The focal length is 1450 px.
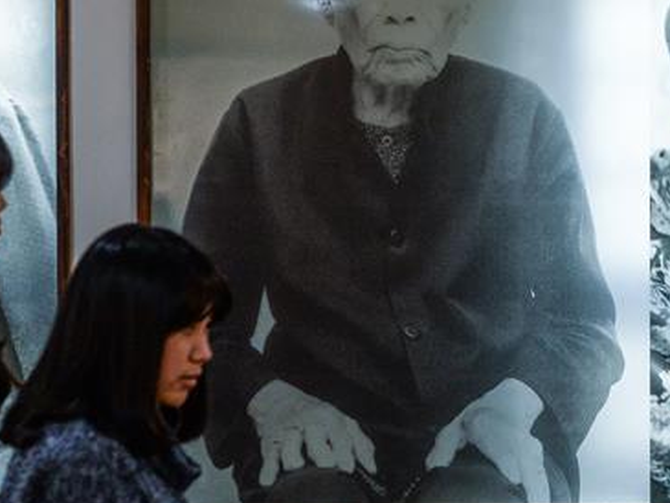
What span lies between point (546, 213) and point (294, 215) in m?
0.58

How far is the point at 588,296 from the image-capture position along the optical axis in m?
3.33

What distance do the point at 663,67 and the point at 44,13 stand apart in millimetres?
1417

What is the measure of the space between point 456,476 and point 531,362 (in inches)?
12.3

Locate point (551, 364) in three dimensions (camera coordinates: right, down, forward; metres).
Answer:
(0.50, 0.26, 3.33)

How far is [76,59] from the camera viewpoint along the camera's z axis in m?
3.32

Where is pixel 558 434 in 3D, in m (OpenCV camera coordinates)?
(0.52, 0.42, 3.33)

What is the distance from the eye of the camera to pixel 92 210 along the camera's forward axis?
10.9 feet

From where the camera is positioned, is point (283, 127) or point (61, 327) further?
point (283, 127)

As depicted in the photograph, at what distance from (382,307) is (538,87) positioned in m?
0.62

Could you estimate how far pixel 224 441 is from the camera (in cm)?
332

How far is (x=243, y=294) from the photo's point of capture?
10.9 feet

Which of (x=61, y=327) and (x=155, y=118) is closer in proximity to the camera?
(x=61, y=327)

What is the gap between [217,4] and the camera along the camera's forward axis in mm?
3319

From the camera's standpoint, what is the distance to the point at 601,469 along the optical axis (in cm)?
333

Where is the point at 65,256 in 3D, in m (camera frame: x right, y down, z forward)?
(-0.61, 0.01, 3.30)

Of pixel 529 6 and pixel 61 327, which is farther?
pixel 529 6

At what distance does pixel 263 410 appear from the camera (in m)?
3.32

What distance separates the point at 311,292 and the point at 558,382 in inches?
23.9

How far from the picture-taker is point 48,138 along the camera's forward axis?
10.9 ft

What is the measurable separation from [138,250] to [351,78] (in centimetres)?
167
